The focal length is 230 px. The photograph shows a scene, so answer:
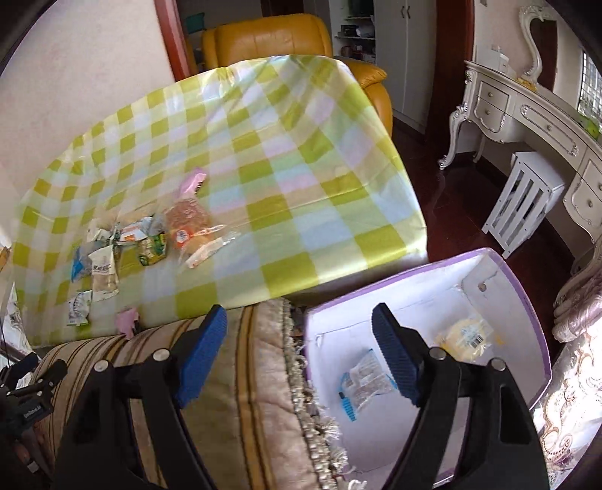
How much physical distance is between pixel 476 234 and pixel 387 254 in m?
1.098

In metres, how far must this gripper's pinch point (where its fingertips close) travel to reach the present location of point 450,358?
0.085

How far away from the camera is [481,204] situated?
1.097 meters

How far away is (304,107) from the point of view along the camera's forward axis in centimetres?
39.0

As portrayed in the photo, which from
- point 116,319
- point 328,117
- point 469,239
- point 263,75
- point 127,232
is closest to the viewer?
point 116,319

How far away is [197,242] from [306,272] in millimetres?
127

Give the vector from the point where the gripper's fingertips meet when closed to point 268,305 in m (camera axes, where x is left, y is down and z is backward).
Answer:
(0.037, 0.028, -0.125)

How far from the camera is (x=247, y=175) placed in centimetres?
37.5

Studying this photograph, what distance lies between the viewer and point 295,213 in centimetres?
30.5

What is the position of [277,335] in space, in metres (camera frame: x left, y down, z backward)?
(0.022, 0.086, -0.217)

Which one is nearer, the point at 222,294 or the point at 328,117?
the point at 222,294

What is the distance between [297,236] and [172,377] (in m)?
0.230

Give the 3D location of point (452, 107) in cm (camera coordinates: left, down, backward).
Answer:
(-97.1, -89.6, -103.7)

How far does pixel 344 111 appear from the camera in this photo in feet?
1.070

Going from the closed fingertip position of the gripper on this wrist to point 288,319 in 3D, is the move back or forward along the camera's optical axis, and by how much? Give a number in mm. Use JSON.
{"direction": "forward", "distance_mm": 119}

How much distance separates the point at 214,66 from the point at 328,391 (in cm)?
161.2

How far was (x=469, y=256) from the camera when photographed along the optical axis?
0.266m

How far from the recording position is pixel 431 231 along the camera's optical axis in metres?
1.019

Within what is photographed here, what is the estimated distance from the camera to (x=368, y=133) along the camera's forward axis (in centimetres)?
30.1

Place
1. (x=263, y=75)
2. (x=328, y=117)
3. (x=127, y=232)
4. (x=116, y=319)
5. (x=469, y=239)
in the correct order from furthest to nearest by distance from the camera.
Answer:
(x=469, y=239) > (x=263, y=75) > (x=328, y=117) > (x=127, y=232) > (x=116, y=319)

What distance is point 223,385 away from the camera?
143mm

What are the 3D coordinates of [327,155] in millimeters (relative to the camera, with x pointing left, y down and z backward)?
(-46, -152, -360)

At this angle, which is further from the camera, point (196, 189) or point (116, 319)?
point (196, 189)

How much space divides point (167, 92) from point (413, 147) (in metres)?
1.649

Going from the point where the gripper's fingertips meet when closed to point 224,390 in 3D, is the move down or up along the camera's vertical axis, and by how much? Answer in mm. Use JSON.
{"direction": "down", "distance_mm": 66}

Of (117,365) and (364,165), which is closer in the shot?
(117,365)

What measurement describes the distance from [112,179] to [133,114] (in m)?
0.208
